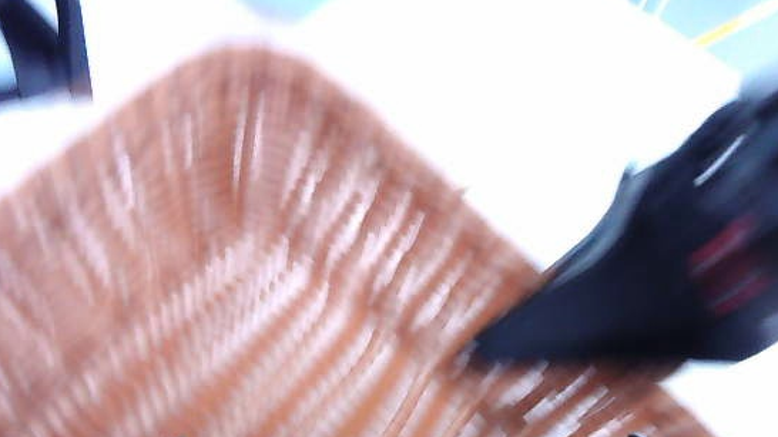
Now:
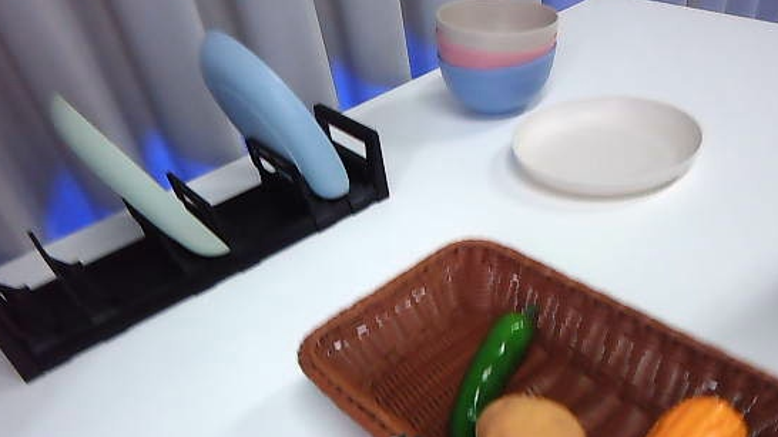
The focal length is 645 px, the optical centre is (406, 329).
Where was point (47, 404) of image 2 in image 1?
out of view
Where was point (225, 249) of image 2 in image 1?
out of view
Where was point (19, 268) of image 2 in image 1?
out of view
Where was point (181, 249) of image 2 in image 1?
out of view
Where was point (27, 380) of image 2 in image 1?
out of view
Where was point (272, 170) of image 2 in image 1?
out of view
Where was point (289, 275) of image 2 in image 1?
out of view
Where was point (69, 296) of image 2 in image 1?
out of view
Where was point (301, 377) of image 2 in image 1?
out of view
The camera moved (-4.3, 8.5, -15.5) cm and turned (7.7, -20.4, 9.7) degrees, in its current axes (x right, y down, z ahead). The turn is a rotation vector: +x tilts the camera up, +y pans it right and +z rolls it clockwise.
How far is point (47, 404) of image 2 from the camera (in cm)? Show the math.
Same point in image 1: out of view, so can't triangulate
Estimated depth ≈ 54.2 cm
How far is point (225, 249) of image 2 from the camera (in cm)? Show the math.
Same point in image 1: out of view, so can't triangulate
Estimated depth ≈ 61.1 cm
